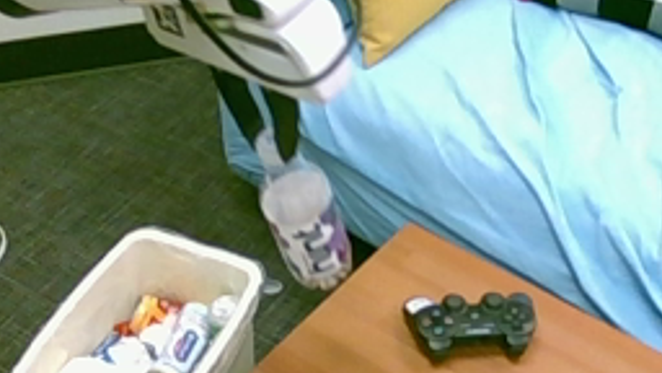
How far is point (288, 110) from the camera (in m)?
0.831
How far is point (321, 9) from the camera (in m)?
0.728
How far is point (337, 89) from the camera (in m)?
0.757
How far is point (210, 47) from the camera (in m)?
0.814
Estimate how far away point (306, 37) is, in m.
0.719
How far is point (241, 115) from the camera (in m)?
0.872
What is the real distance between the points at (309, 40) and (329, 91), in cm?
4.6
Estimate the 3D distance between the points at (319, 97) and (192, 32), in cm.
13.5
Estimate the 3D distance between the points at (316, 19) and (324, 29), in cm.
0.9
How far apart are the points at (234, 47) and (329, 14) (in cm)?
9.7
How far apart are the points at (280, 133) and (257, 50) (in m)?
0.094
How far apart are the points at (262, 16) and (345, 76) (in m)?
0.084
